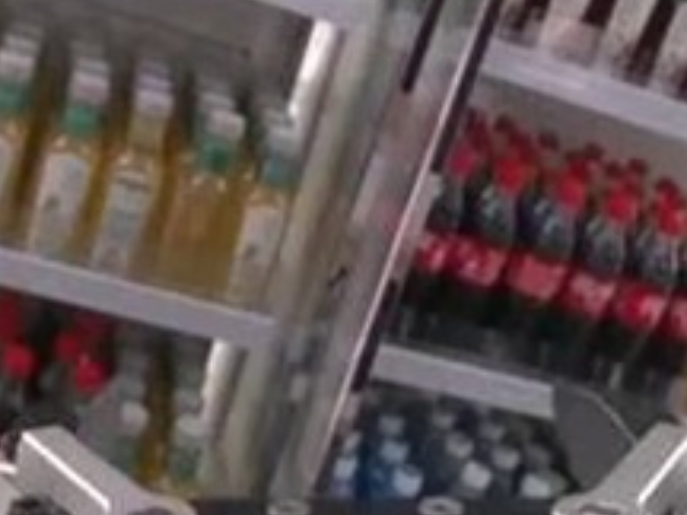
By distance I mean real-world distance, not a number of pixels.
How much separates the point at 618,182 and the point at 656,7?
25.2 cm

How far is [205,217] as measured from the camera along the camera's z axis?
111.2cm

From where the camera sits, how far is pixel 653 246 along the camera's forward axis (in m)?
1.243

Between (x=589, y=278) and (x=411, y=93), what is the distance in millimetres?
369

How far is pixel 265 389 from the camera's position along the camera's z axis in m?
1.149

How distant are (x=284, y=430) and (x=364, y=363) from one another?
109 millimetres

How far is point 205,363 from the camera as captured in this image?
131.9 centimetres

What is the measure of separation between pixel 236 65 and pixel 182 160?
27.3 cm

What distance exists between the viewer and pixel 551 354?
1.262 m

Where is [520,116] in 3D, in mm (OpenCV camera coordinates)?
(244, -199, 1468)

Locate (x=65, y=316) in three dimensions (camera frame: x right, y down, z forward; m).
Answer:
(-0.326, 0.067, 1.221)

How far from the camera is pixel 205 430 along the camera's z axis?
1171mm

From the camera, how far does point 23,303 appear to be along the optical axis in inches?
47.21

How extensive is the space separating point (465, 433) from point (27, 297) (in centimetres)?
57.7

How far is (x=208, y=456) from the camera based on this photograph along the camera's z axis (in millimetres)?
1254

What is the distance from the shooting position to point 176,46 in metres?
1.309

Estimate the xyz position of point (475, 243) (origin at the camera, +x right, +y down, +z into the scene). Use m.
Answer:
(0.145, -0.018, 1.186)
